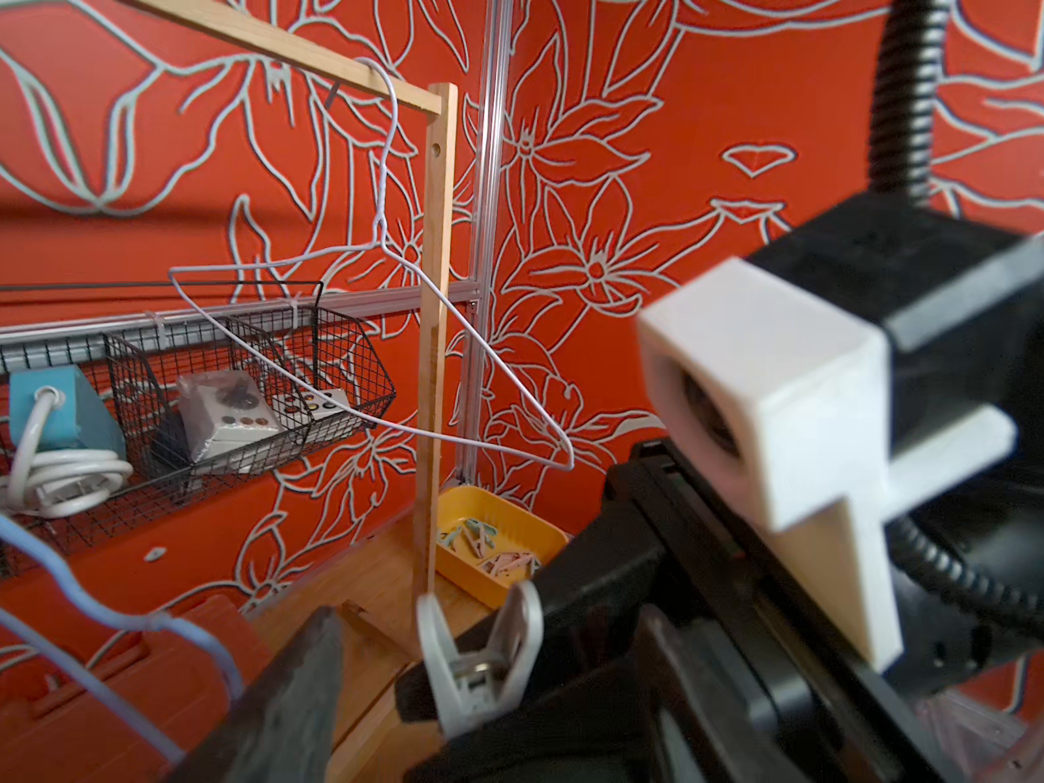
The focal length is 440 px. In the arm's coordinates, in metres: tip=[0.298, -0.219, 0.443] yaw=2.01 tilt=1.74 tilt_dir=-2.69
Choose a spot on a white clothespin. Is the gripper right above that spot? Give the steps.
White clothespin: at (479, 680)
Going straight down, the gripper lands at: (484, 707)
Gap right in the image ~ -0.001 m
Gap up in the image ~ 0.006 m
Image right, in the arm's axes = (cos(yaw), sin(yaw)) = (cos(2.01), sin(2.01)) = (-0.425, 0.905)
Image up, in the arm's axes = (-sin(yaw), cos(yaw)) = (-0.905, -0.425)
Move = gap right * image right + gap up * image up = -0.001 * (-0.425, 0.905) + 0.006 * (-0.905, -0.425) = (-0.005, -0.003) m
Goal = tip + move = (0.298, -0.219) + (-0.005, -0.003) = (0.293, -0.222) m
Length of the move = sqrt((-0.005)**2 + (-0.003)**2) = 0.006 m
Lined up (within 0.02 m)? 0.006 < 0.02, so yes
